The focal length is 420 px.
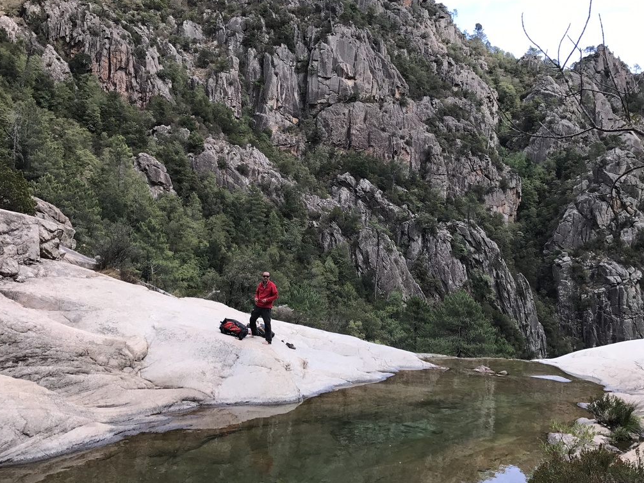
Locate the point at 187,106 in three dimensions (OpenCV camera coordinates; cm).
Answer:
(-2067, -2085, 6453)

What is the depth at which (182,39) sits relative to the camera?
7383 cm

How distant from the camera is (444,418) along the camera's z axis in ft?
33.5

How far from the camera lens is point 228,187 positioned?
196 ft

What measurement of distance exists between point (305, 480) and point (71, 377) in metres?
5.59

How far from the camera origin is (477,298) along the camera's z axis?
65406 millimetres

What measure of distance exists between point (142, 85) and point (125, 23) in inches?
453

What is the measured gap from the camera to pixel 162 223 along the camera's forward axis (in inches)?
1702

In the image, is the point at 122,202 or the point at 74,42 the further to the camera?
the point at 74,42

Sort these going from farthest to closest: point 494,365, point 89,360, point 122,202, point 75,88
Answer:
1. point 75,88
2. point 122,202
3. point 494,365
4. point 89,360

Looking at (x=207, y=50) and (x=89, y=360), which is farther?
(x=207, y=50)

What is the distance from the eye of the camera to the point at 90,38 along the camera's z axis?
5959 cm

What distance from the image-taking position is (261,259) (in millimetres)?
44481

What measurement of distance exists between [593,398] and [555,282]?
71834 millimetres

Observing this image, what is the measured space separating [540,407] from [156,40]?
247 ft

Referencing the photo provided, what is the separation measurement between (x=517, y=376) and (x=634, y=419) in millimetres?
8757

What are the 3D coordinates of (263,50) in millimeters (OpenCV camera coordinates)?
(-10848, -35189, 77254)

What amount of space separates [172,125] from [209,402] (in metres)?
57.5

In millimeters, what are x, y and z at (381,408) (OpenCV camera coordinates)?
(1534, 4285, 10749)

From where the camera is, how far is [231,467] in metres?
6.53

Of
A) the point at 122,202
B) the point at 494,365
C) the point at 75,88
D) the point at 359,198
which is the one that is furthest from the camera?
the point at 359,198

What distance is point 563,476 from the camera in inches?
183

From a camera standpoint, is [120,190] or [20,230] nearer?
[20,230]
